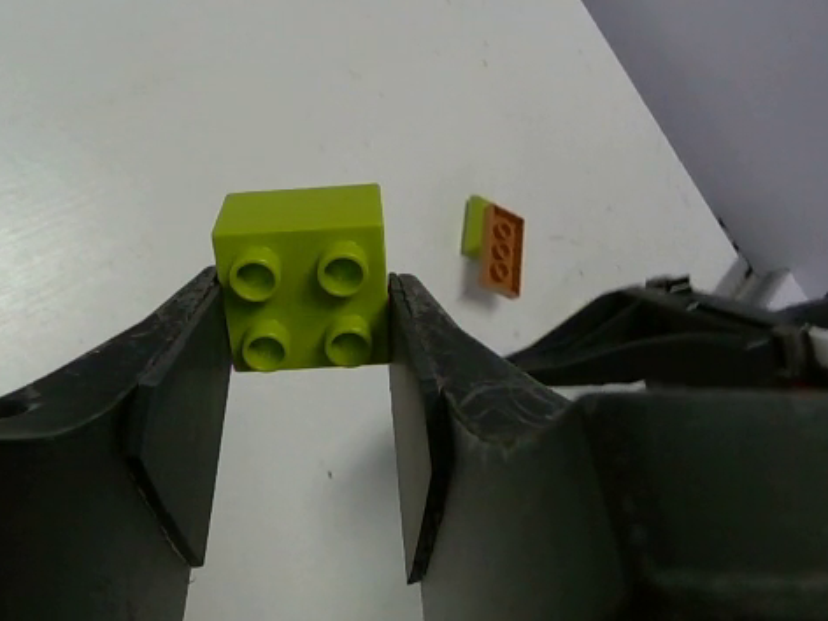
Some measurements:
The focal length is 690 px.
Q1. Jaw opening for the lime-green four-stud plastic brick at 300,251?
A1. ~31 millimetres

